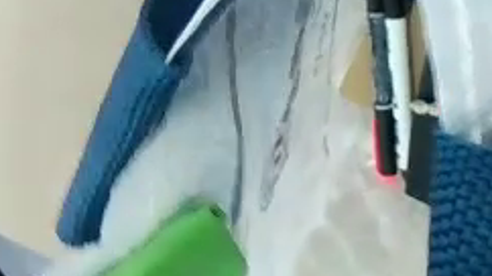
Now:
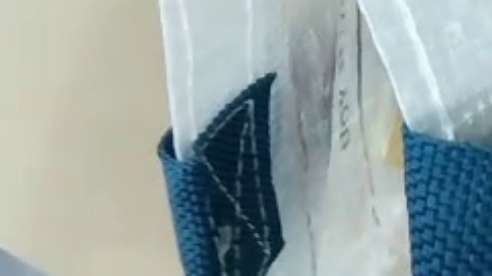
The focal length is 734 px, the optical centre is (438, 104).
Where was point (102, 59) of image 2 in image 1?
[68, 30]
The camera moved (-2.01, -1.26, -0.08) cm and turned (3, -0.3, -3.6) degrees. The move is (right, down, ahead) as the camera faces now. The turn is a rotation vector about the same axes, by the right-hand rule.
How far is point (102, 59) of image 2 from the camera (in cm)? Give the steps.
In image 1: (68, 30)
Lens distortion: too large to triangulate
Depth ≈ 47.4 cm
